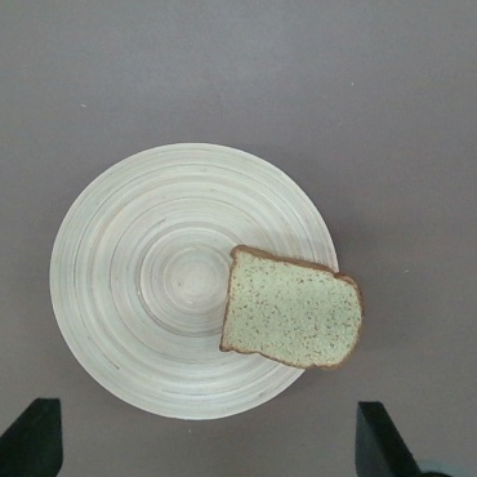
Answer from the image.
Question: If the plate at pixel column 139, row 268 were pushed to the right in the image, would it end up nearer the photo's centre? Return JSON.
Answer: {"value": "yes"}

Question: Swinging the camera right or left: which one points it more at the plate at pixel column 139, row 268? Return JSON.
Answer: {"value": "left"}

